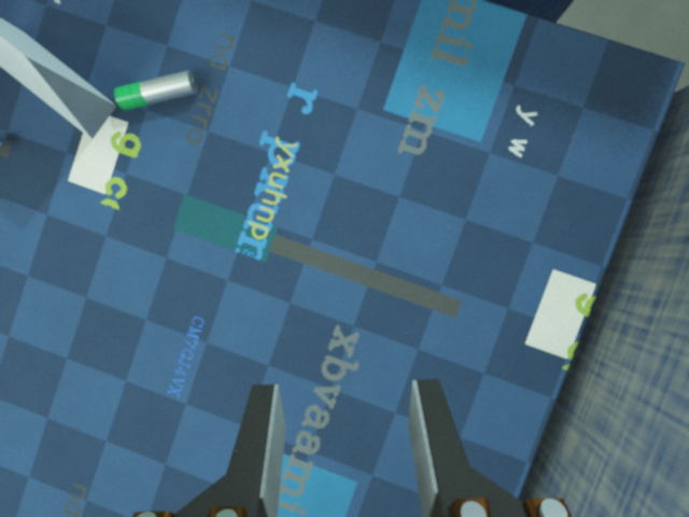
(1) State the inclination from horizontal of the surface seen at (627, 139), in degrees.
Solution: 0
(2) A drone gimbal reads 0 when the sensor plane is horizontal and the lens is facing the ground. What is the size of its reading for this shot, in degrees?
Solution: 4
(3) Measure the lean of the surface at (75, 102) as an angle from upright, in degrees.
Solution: 0
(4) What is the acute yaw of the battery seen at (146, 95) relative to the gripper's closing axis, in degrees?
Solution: 10
